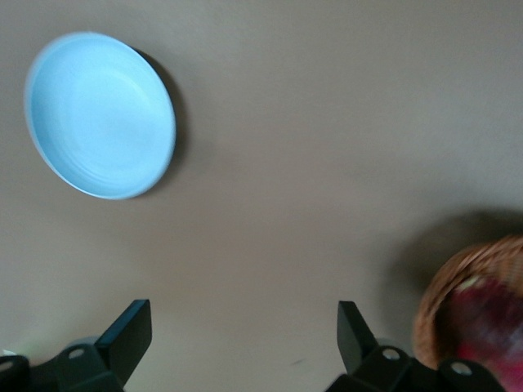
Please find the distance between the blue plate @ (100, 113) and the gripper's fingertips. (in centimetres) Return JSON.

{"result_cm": 36.0}

